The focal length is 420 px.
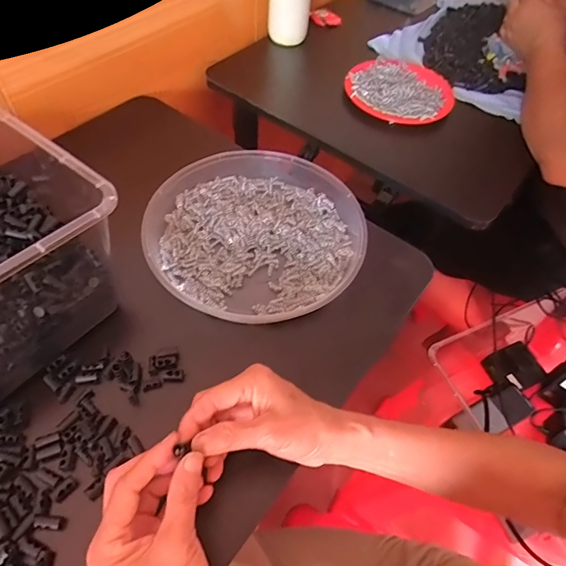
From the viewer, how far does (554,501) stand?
32.3 cm

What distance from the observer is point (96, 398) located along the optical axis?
0.373 meters

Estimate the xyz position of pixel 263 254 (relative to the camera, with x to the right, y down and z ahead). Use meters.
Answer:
(-0.021, -0.032, 0.466)

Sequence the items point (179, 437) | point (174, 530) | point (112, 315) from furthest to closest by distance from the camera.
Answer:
point (112, 315) → point (179, 437) → point (174, 530)

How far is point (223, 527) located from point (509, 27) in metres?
0.807

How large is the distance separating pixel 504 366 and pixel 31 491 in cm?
67.3

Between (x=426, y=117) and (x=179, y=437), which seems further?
(x=426, y=117)

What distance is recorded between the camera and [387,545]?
466 millimetres

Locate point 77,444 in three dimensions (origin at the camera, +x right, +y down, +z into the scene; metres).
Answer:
(-0.167, 0.131, 0.343)

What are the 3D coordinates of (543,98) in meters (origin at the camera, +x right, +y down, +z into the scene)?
(0.362, -0.257, 0.586)

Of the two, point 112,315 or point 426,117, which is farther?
point 426,117

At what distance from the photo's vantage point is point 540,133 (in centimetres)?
60.6

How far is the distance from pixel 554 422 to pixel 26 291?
708 millimetres

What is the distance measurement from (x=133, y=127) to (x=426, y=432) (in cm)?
58.2

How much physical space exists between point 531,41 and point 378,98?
0.243 metres

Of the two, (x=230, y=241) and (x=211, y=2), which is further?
(x=211, y=2)

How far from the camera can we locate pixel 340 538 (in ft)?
1.542

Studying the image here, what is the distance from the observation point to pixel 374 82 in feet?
2.182

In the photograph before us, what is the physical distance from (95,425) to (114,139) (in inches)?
17.94

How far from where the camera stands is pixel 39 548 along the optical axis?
302 millimetres

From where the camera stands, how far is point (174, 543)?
0.254 metres

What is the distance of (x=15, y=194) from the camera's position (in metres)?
0.392

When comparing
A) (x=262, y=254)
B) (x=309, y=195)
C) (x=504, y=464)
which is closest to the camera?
(x=504, y=464)
